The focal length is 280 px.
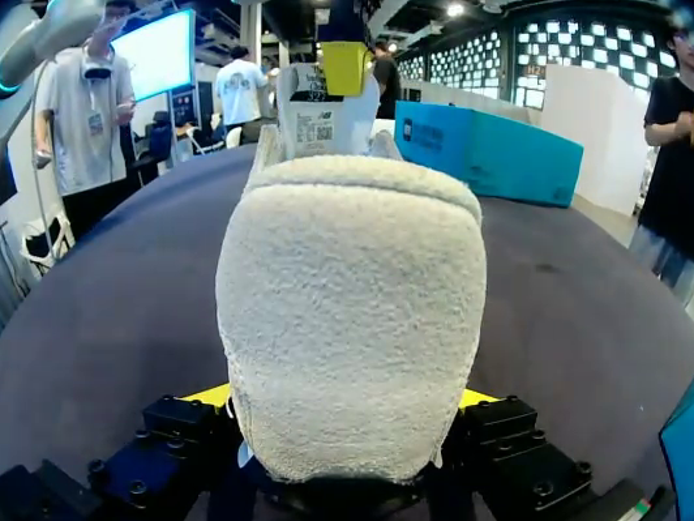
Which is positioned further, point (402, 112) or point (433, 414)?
point (402, 112)

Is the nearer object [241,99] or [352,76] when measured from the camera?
[352,76]

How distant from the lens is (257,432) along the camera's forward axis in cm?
6.0

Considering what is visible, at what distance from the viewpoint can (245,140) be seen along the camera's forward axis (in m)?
1.452

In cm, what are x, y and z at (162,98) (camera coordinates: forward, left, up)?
(303.2, 284.8, 263.7)

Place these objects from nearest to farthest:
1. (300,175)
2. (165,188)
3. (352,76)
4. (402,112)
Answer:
(300,175) → (352,76) → (165,188) → (402,112)

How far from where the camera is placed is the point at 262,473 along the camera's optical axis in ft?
0.199

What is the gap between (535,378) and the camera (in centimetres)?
12.9

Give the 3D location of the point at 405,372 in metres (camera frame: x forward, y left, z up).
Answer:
(0.057, -0.013, -0.025)

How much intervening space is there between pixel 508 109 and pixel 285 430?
287.53 inches

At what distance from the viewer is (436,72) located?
5761 mm

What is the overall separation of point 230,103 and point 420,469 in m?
3.121

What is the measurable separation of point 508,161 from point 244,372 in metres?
0.466

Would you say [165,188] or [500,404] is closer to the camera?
[500,404]

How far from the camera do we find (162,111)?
3075 mm

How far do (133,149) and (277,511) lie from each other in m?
3.447

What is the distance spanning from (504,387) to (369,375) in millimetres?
120

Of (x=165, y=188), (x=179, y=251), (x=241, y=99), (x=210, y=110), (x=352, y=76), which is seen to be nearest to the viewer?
(x=352, y=76)

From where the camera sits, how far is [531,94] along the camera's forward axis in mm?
4456

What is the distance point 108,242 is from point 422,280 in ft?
1.375

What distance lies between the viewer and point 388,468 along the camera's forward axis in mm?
58

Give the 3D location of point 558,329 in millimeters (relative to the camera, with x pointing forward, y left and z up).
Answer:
(161, -165, -49)

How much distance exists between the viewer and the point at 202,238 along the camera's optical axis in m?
0.270
